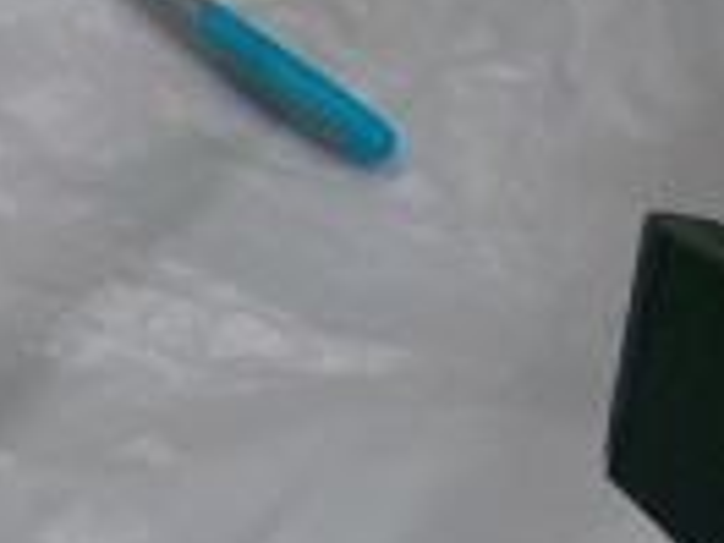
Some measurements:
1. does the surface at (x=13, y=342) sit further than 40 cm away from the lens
nope
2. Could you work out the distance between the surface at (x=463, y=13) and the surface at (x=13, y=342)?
11.7 cm
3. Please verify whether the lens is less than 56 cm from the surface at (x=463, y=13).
yep
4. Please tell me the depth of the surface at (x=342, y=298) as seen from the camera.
21.9 cm
